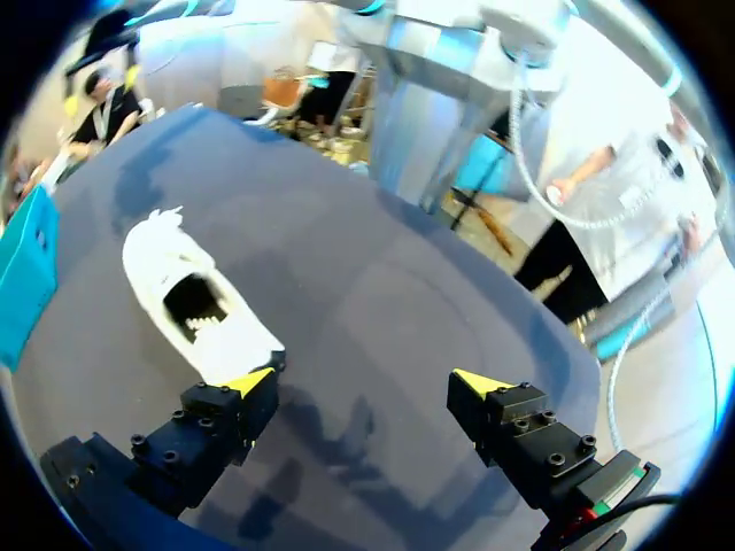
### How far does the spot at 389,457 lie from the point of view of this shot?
around 209 millimeters

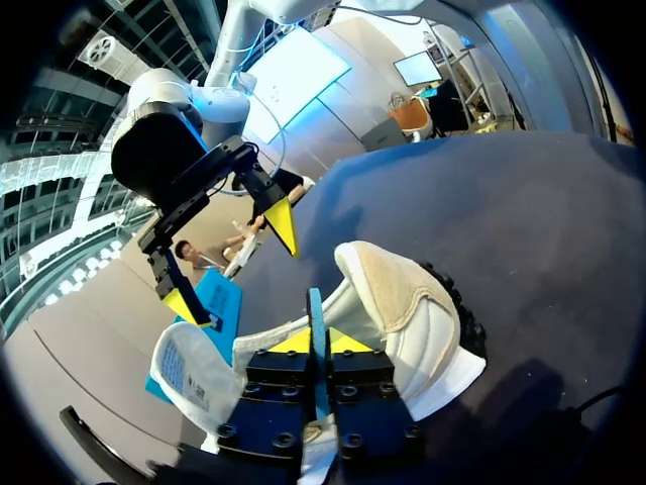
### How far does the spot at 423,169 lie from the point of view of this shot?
around 331 millimeters

